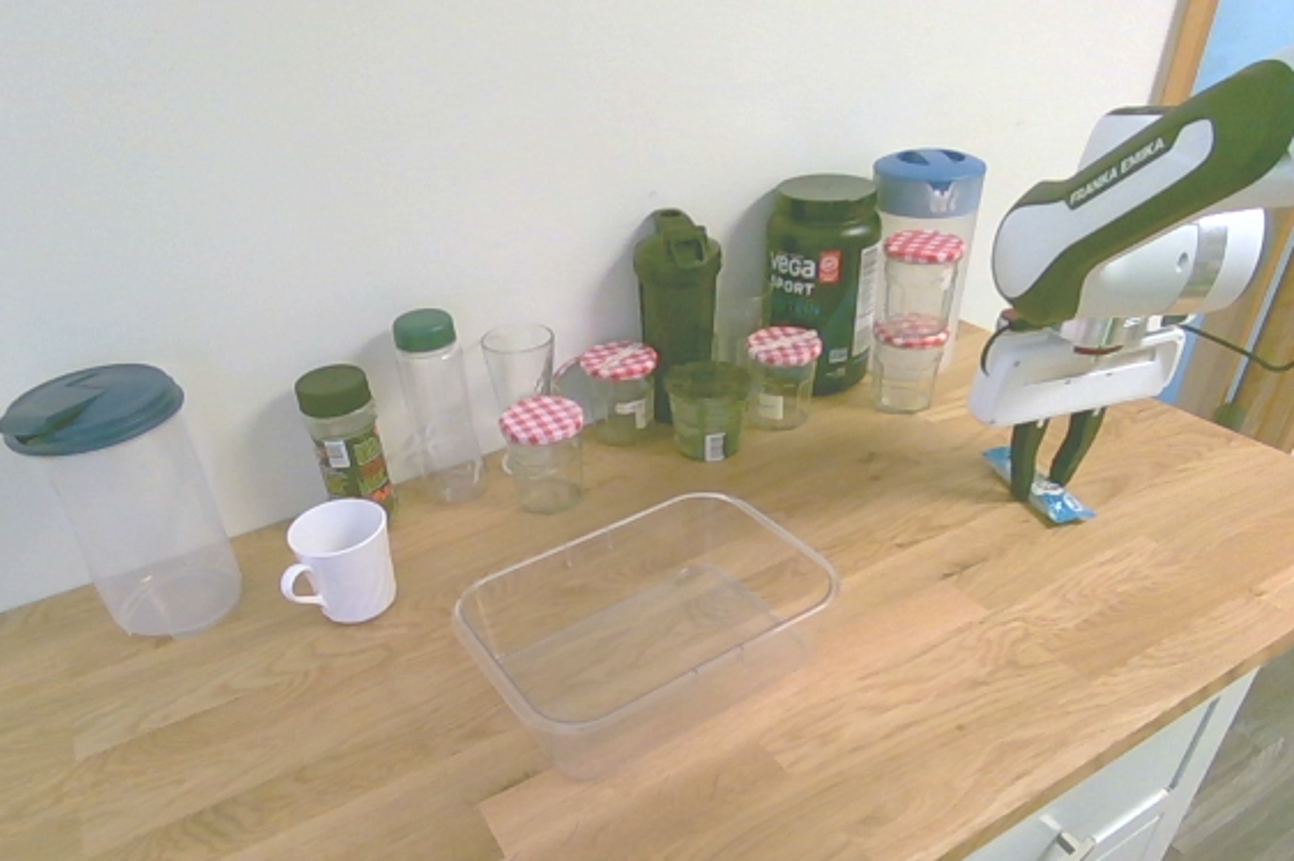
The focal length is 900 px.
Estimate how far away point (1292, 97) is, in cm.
44.9
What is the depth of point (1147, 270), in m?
0.618
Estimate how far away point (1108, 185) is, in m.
0.558
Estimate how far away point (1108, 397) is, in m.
0.818
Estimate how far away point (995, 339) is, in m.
0.763
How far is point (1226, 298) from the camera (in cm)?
63.7
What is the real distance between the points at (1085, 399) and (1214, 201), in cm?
33.2
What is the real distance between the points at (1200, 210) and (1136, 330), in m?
0.262
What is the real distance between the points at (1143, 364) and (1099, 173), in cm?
30.4
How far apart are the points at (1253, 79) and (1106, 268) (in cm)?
14.7
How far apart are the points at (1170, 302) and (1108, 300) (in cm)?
4.7
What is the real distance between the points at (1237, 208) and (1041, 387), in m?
0.294
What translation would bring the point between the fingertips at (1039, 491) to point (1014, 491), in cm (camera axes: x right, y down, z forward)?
-3.0, 0.1, -1.1
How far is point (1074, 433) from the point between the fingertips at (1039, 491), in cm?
6.4
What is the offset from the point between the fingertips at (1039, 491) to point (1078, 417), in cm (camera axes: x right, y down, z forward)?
1.6, -6.6, -4.3
